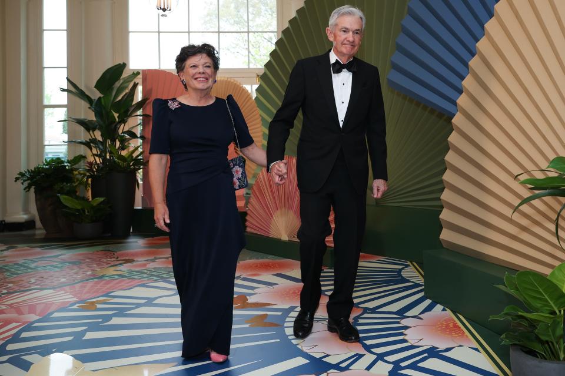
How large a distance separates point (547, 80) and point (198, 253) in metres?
1.60

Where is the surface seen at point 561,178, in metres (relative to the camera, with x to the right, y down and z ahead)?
(0.83, -0.03, 1.55)

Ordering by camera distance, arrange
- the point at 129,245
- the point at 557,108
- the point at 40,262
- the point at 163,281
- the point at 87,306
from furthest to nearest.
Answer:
1. the point at 129,245
2. the point at 40,262
3. the point at 163,281
4. the point at 87,306
5. the point at 557,108

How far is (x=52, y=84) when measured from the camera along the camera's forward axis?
7.13 meters

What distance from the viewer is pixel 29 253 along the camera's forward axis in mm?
4840

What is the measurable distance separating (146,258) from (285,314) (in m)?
2.16

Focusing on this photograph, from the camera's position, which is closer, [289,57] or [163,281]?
[163,281]

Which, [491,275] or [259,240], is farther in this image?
[259,240]

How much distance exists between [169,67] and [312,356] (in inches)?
242

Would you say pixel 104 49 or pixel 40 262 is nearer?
pixel 40 262

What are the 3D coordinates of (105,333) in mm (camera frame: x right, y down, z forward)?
(-832, 685, 2449)

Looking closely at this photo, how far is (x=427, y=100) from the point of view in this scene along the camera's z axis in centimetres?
329

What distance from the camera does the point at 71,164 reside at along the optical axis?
6.20 metres

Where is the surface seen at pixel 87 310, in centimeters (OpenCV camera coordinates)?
(-107, 67, 286)

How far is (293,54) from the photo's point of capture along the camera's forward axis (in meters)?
4.73

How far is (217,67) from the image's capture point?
2.09 m

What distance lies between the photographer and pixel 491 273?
2.31 m

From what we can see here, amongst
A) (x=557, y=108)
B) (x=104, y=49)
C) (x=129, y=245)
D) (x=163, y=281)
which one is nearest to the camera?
(x=557, y=108)

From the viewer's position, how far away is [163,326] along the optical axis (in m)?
2.54

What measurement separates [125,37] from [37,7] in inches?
46.4

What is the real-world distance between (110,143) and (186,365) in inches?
180

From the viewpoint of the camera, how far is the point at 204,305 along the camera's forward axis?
79.5 inches

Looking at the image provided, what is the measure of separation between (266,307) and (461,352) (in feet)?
3.56
